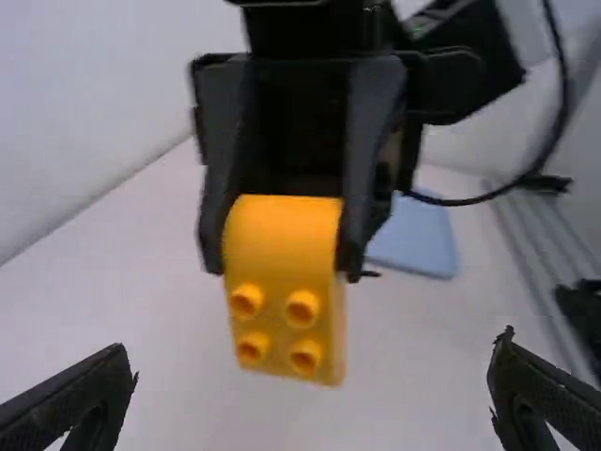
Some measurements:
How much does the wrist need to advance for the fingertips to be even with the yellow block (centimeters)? About 1.1 centimetres along the axis.
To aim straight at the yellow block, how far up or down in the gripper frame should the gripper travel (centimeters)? Jog 1.6 centimetres up.
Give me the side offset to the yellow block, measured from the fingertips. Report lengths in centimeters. Maybe 0.7 centimetres left.
